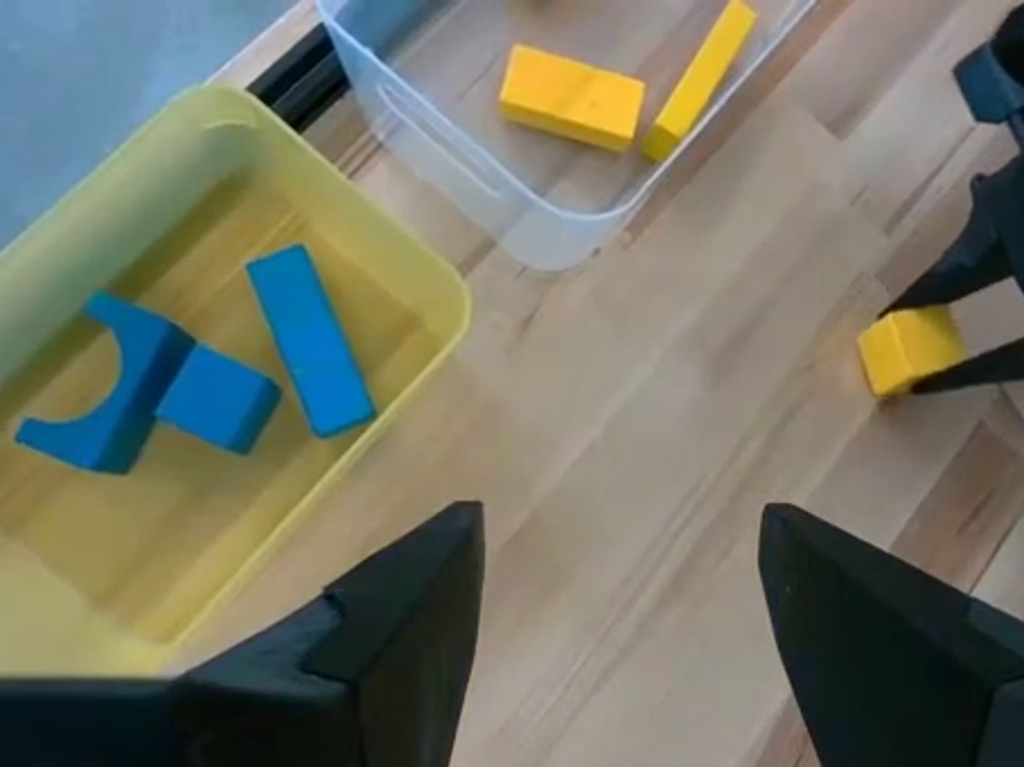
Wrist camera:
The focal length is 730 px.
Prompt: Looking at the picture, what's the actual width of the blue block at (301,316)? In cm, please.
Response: 2.4 centimetres

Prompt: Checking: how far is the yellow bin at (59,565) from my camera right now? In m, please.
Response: 0.276 metres

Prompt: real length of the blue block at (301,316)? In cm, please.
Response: 7.5 centimetres

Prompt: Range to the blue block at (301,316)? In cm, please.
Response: 28.5 centimetres

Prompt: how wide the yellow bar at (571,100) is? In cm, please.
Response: 3.2 centimetres

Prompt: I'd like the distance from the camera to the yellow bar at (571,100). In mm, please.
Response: 316 millimetres

